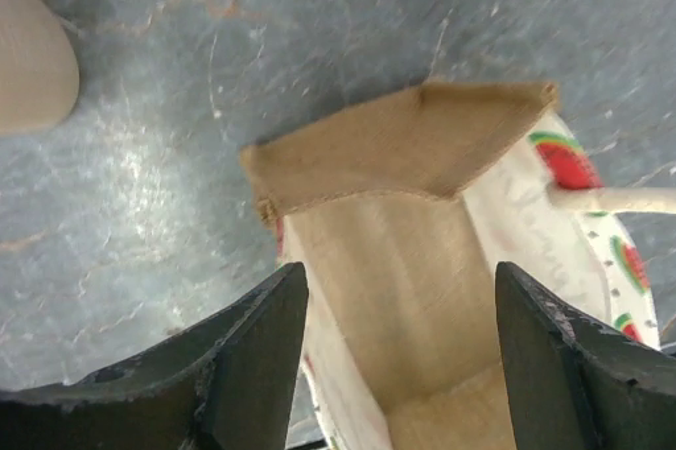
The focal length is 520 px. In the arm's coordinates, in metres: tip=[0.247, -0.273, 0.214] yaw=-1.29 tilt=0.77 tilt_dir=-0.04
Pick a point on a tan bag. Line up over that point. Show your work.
Tan bag: pixel (396, 308)
Going straight down, the gripper lands at: (314, 192)
Error right in the picture ~ 0.053 m
Error up in the picture ~ -0.084 m
Picture right, in the arm's axes = (cos(yaw), sin(yaw)) = (cos(-1.29), sin(-1.29)) = (0.277, -0.961)
Picture up, in the arm's axes = (-sin(yaw), cos(yaw)) = (0.961, 0.277)
Move = error right * picture right + error up * picture up = 0.053 * (0.277, -0.961) + (-0.084) * (0.961, 0.277) = (-0.066, -0.074) m
Goal = tip + move = (0.247, -0.273) + (-0.066, -0.074) = (0.181, -0.347) m
Distance to move = sqrt((-0.066)**2 + (-0.074)**2) = 0.099 m
Lined up to begin with (within 0.02 m)? 0.099 >= 0.02, so no
